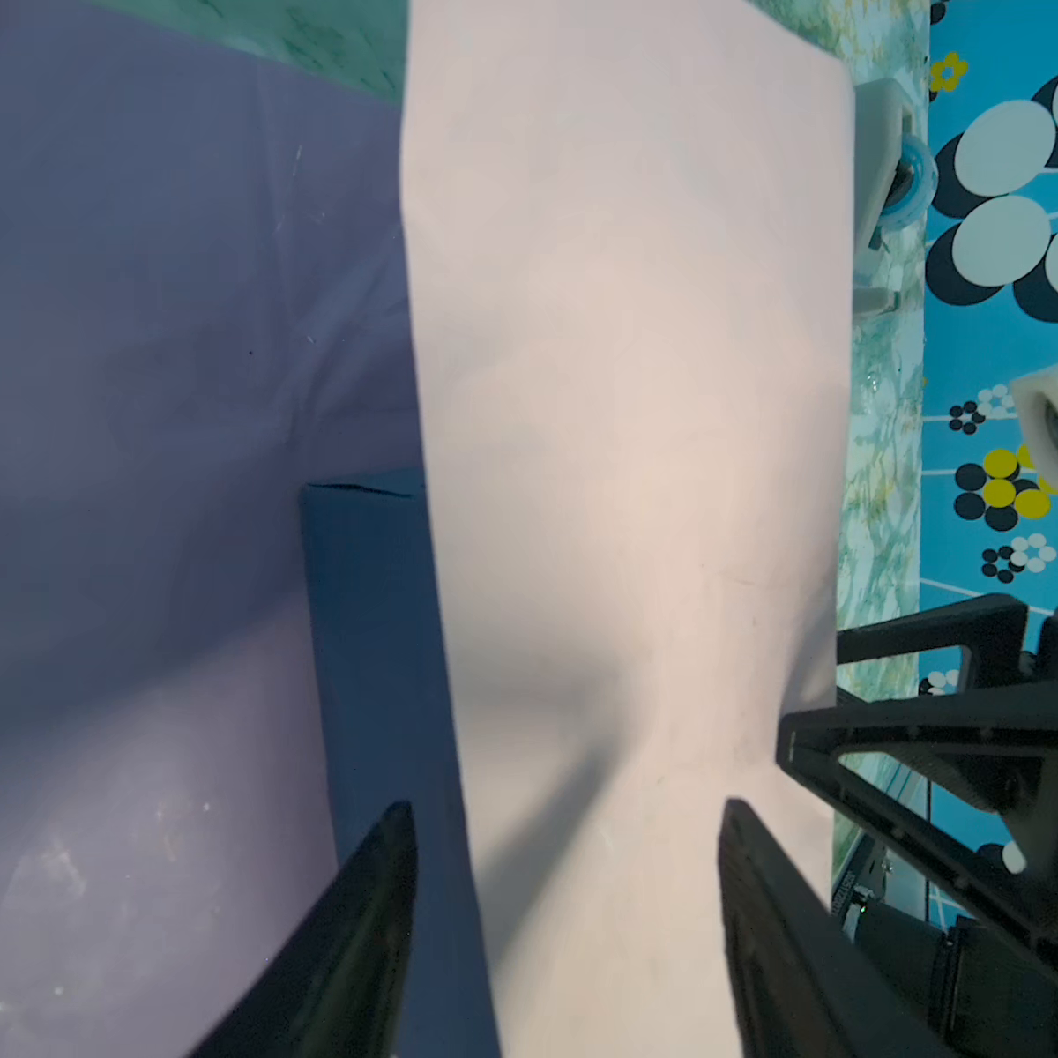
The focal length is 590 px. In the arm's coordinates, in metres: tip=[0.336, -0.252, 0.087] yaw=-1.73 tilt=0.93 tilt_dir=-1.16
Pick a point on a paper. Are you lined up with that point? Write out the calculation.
Paper: pixel (626, 163)
Going straight down, the gripper lands at: (528, 816)
Offset right in the image ≈ -0.002 m
Offset up in the image ≈ 0.094 m
Image right, in the arm's axes = (cos(yaw), sin(yaw)) = (cos(-1.73), sin(-1.73)) = (-0.159, -0.987)
Image up, in the arm's axes = (-sin(yaw), cos(yaw)) = (0.987, -0.159)
Move = offset right × image right + offset up × image up = -0.002 × (-0.159, -0.987) + 0.094 × (0.987, -0.159) = (0.093, -0.013) m
New position = tip + move = (0.336, -0.252) + (0.093, -0.013) = (0.429, -0.265) m
Distance to move = √(0.093² + (-0.013)²) = 0.094 m
Lined up (within 0.02 m)? 0.094 ≥ 0.02, so no
